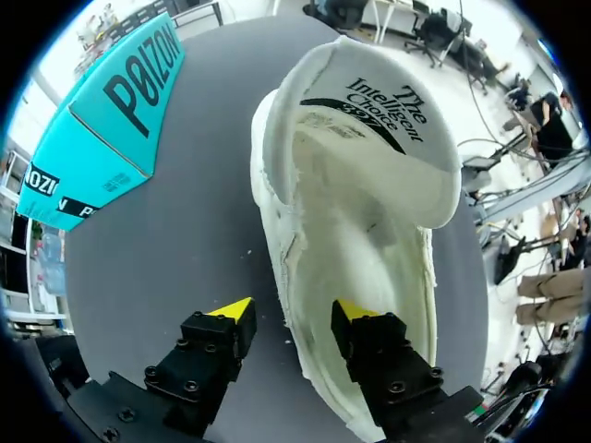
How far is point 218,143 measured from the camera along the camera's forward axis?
8.00 inches

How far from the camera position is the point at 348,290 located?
14.7cm

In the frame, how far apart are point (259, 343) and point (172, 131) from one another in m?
0.287

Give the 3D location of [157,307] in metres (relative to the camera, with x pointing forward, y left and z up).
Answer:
(0.158, 0.150, -0.088)

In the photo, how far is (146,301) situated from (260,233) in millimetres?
157

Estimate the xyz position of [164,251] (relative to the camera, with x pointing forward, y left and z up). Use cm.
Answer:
(17.3, 14.0, -2.7)

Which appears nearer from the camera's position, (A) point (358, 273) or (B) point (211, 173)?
(A) point (358, 273)

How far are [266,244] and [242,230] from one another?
2.7 centimetres

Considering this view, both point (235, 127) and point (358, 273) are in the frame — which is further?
point (235, 127)

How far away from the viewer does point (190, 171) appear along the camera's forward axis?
0.195m

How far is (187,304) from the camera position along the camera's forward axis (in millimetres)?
161

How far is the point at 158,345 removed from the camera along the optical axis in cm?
14.7

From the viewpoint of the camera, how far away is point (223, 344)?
70 mm

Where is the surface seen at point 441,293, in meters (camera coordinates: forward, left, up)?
(0.161, -0.160, -0.074)

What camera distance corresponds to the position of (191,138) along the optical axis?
207 millimetres

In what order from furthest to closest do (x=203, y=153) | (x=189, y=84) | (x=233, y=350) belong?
(x=189, y=84)
(x=203, y=153)
(x=233, y=350)

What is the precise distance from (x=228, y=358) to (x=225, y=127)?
236mm

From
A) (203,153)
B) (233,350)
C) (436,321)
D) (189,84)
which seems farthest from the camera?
(189,84)

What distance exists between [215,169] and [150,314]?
0.595ft

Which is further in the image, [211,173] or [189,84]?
[189,84]

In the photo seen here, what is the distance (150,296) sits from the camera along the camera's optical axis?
16.1 cm

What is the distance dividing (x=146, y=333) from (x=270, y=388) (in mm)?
152

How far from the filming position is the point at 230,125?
0.210 meters
